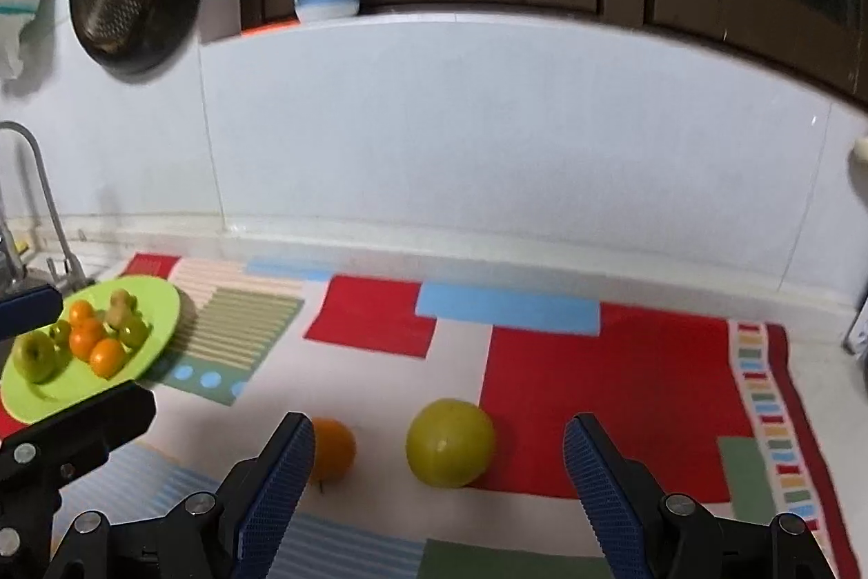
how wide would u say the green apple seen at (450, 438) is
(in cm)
roughly 4.8 centimeters

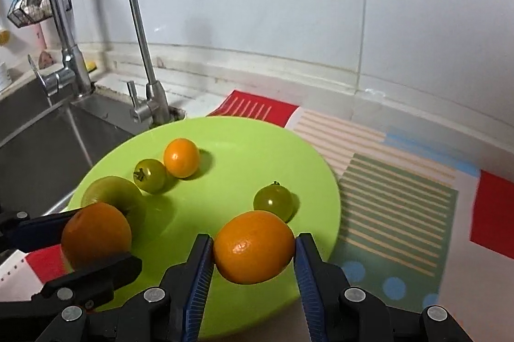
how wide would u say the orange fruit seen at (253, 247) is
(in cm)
roughly 3.4 centimeters

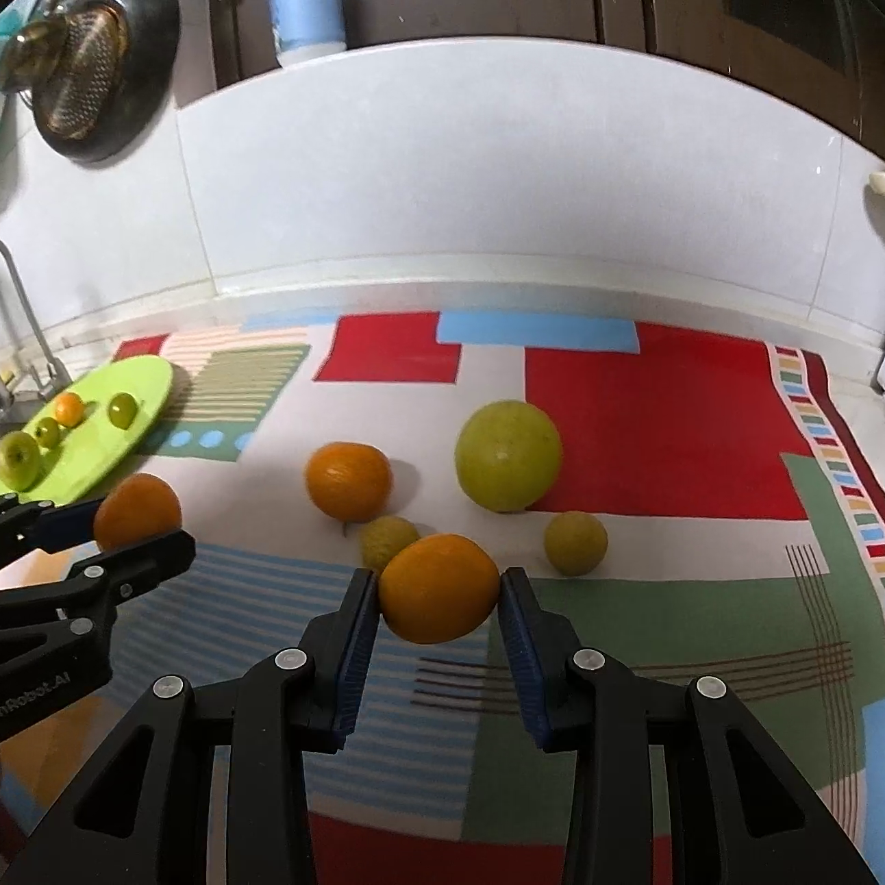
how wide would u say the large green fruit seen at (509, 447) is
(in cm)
roughly 4.7 centimeters

